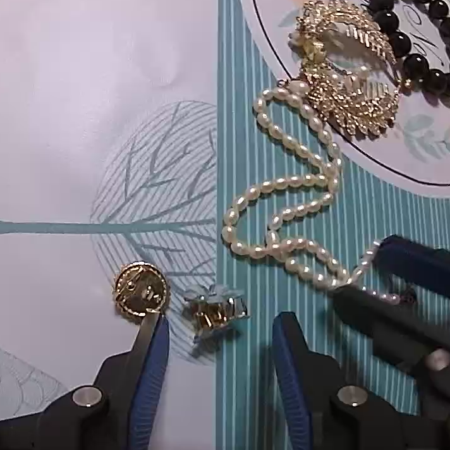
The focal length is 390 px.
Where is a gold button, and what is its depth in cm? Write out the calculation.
Pixel: (139, 292)
Endpoints: (114, 299), (166, 280)
Size in the image = sqrt((166 - 114)**2 + (299 - 280)**2) = 55 px
Actual size ~ 2.0 cm
Distance = focal length * actual size / size in the image = 390 * 2.0 / 55 = 14.2 cm
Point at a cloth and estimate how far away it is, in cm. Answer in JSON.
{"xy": [11, 71], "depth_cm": 13.2}
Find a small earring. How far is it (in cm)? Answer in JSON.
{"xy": [214, 313], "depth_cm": 13.4}
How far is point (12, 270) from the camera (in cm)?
12.1
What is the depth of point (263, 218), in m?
0.153
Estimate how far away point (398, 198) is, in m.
0.177
